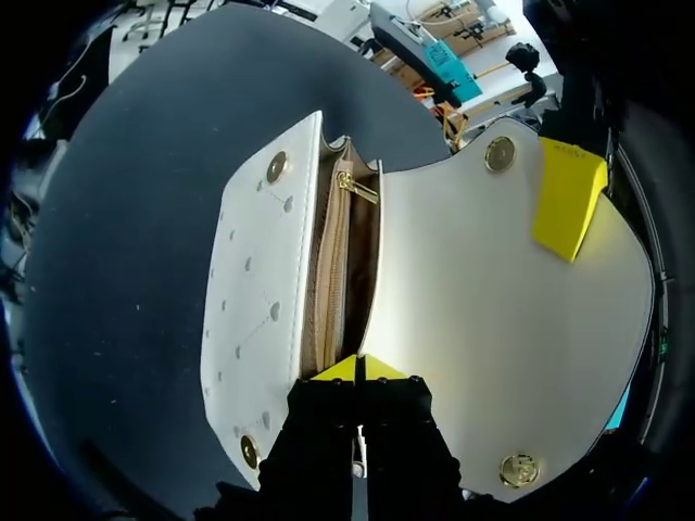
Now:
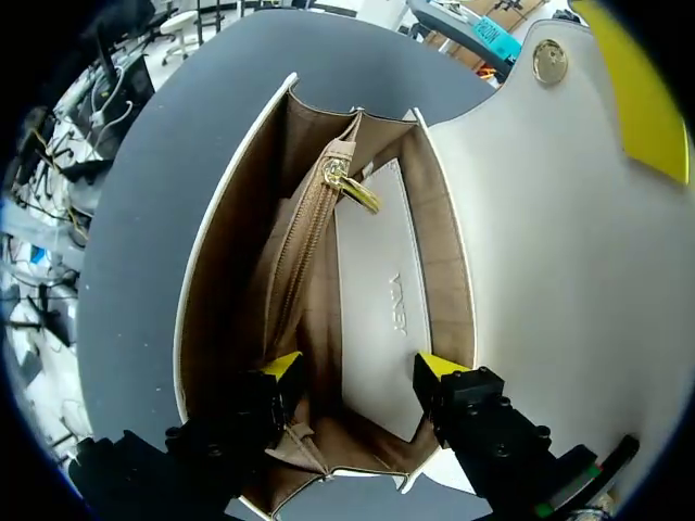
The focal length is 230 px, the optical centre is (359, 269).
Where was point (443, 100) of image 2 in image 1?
[379, 121]
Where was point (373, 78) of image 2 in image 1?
[320, 95]
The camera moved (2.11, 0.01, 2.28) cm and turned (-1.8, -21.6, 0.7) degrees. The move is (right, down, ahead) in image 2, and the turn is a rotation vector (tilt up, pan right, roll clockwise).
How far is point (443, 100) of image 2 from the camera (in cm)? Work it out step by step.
Same point in image 1: (379, 121)
Lens distortion: too large to triangulate
Estimated depth ≈ 28.9 cm
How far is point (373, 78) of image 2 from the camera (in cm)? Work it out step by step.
Same point in image 1: (320, 95)
Lens distortion: too large to triangulate
Estimated depth ≈ 24.6 cm
